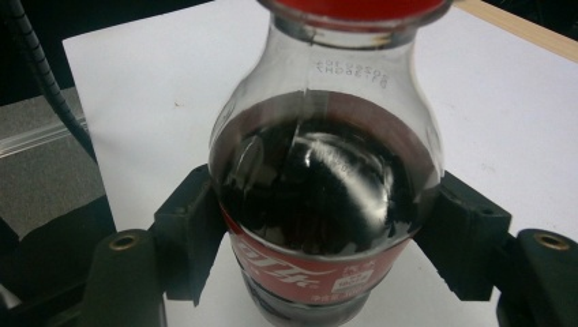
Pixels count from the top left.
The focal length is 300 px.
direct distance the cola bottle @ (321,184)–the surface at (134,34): 407mm
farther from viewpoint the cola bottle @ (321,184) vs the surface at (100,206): the surface at (100,206)
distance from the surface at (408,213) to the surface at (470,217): 16mm
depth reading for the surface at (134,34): 375mm
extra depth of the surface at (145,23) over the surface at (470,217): 320mm
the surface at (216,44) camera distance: 359mm
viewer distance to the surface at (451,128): 270mm
